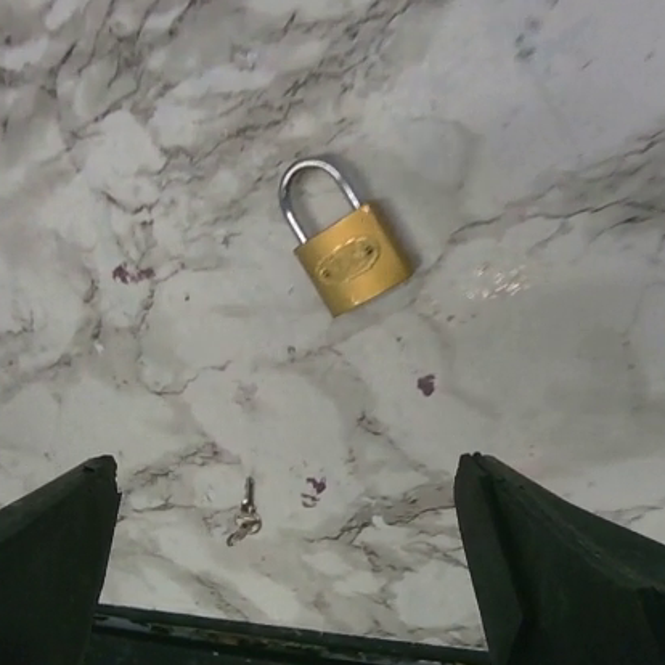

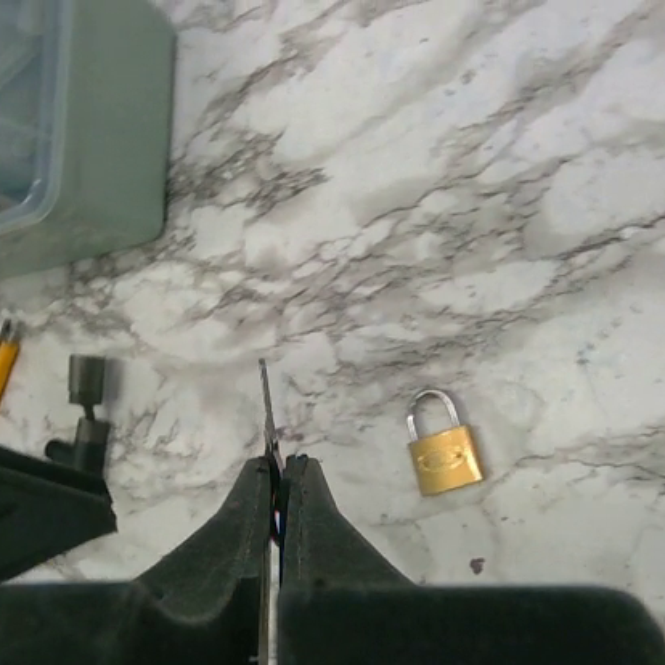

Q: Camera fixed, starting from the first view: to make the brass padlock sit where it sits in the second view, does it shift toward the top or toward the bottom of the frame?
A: toward the bottom
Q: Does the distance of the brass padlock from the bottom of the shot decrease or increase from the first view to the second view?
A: decrease
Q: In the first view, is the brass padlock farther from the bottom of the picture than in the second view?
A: yes
